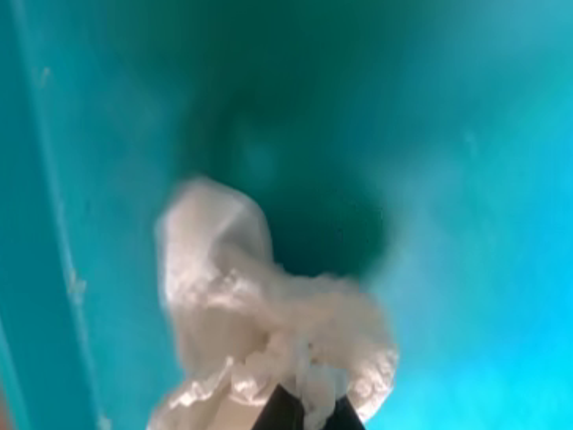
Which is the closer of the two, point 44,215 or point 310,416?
point 310,416

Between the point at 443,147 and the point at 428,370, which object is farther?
the point at 428,370

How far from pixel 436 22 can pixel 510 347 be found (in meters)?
0.08

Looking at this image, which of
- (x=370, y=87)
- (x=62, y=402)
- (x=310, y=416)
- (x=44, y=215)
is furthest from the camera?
(x=62, y=402)

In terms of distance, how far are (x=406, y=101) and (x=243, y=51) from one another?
33mm

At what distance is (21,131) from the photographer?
0.11 metres

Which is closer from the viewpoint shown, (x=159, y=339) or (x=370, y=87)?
(x=370, y=87)

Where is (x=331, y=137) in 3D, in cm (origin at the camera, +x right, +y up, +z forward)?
(0.9, 1.6, 10.5)

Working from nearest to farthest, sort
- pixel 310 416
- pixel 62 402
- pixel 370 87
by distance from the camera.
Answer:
pixel 310 416 → pixel 370 87 → pixel 62 402

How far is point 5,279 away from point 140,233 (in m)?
0.04

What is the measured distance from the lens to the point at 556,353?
0.13 metres

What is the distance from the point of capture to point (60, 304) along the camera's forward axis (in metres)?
0.14

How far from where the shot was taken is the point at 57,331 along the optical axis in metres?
0.14

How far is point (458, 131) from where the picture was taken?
102mm

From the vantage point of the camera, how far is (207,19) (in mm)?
97

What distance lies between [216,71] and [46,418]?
0.386ft

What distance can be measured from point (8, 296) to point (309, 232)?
3.09 inches

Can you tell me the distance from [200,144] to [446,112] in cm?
5.1

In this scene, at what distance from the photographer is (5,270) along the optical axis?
0.13m

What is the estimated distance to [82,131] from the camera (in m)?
0.11

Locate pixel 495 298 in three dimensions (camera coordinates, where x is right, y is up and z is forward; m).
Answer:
(0.050, -0.020, 0.120)

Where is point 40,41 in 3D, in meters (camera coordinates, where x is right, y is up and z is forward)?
(-0.048, 0.034, 0.103)

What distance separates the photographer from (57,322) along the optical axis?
138mm
